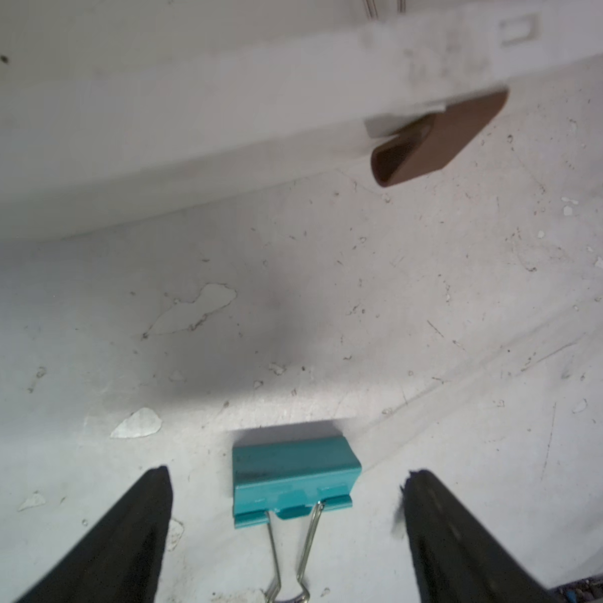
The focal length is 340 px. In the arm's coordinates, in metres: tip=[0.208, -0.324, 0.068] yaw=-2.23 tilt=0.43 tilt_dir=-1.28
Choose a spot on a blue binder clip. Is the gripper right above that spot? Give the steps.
Blue binder clip: pixel (292, 478)
Going straight down, the gripper lands at: (264, 412)
Gap right in the image ≈ 0.006 m
Gap up in the image ≈ -0.018 m
Image right, in the arm's axes = (cos(yaw), sin(yaw)) = (cos(-2.23), sin(-2.23)) = (-0.612, -0.790)
Image up, in the arm's axes = (-sin(yaw), cos(yaw)) = (0.790, -0.612)
Move = gap right × image right + gap up × image up = 0.006 × (-0.612, -0.790) + (-0.018) × (0.790, -0.612) = (-0.018, 0.006) m
Goal = tip + move = (0.208, -0.324) + (-0.018, 0.006) = (0.190, -0.318) m
Length of the move = √((-0.018)² + 0.006²) = 0.019 m
Lined up (within 0.02 m)? 0.019 < 0.02, so yes
